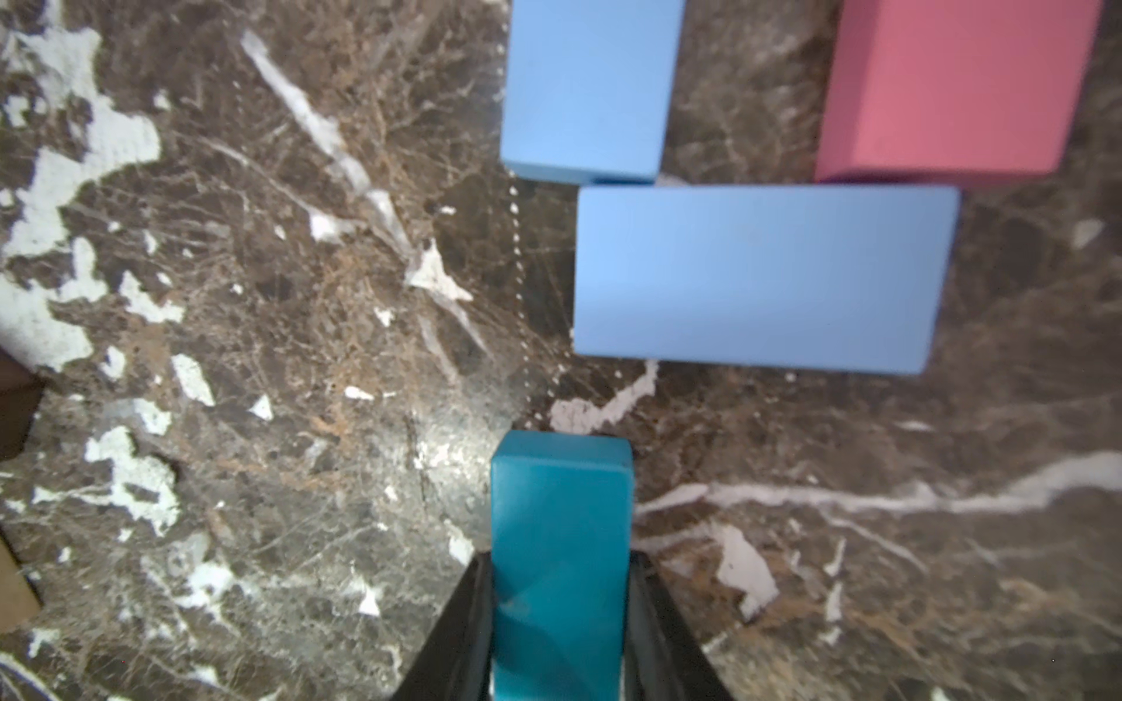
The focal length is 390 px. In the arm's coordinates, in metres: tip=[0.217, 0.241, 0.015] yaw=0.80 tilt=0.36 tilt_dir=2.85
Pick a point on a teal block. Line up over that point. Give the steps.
Teal block: pixel (563, 480)
Spot straight below the gripper: (559, 575)
Error right in the picture ≈ 0.002 m
Error up in the picture ≈ 0.027 m
Picture right, in the arm's axes = (cos(yaw), sin(yaw)) = (cos(0.80), sin(0.80)) = (0.697, 0.717)
Picture up, in the arm's axes = (-sin(yaw), cos(yaw)) = (-0.717, 0.697)
Move = error right * picture right + error up * picture up = 0.002 * (0.697, 0.717) + 0.027 * (-0.717, 0.697) = (-0.018, 0.020) m
Goal = tip + move = (0.217, 0.241) + (-0.018, 0.020) = (0.199, 0.261) m
Distance to move = sqrt((-0.018)^2 + 0.020^2) = 0.027 m
Already lined up (within 0.02 m)? 0.027 >= 0.02, so no
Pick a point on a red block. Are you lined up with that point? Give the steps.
Red block: pixel (956, 79)
Spot straight below the gripper: (559, 575)
Error right in the picture ≈ 0.063 m
Error up in the picture ≈ 0.093 m
Picture right, in the arm's axes = (cos(yaw), sin(yaw)) = (cos(0.80), sin(0.80)) = (0.697, 0.717)
Picture up, in the arm's axes = (-sin(yaw), cos(yaw)) = (-0.717, 0.697)
Move = error right * picture right + error up * picture up = 0.063 * (0.697, 0.717) + 0.093 * (-0.717, 0.697) = (-0.023, 0.110) m
Goal = tip + move = (0.217, 0.241) + (-0.023, 0.110) = (0.194, 0.351) m
Distance to move = sqrt((-0.023)^2 + 0.110^2) = 0.112 m
Lined up (within 0.02 m)? 0.112 >= 0.02, so no
